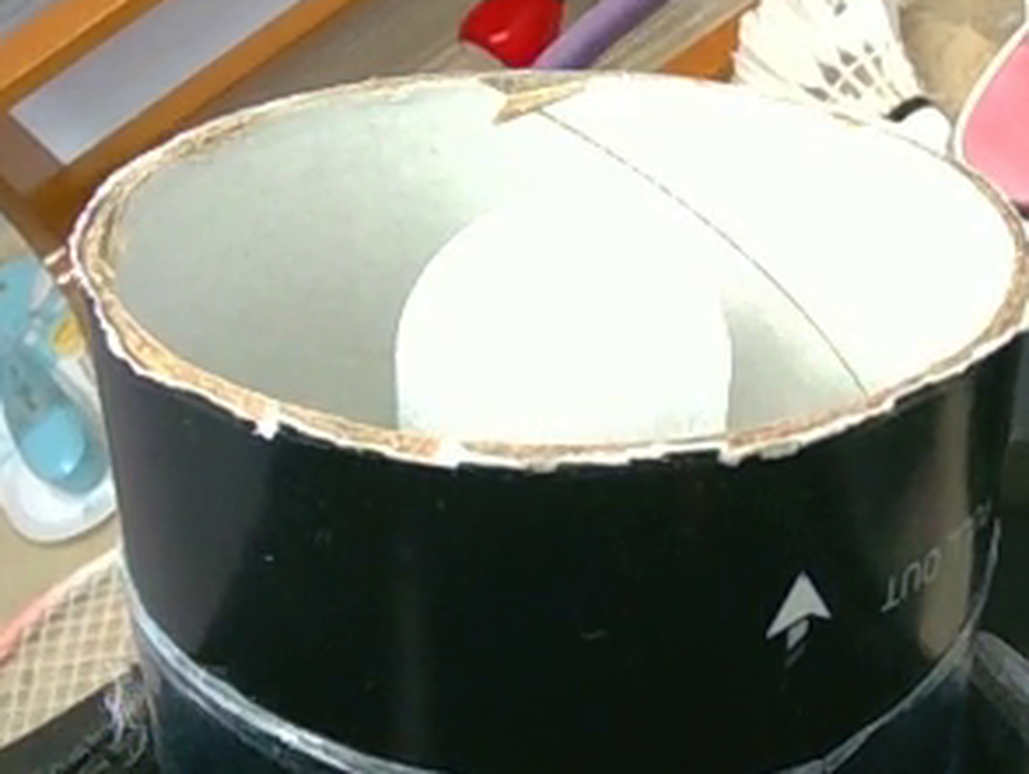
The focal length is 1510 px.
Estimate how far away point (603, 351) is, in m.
0.112
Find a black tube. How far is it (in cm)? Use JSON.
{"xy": [579, 607], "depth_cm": 8.7}
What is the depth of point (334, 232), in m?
0.120
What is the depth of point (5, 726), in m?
0.551
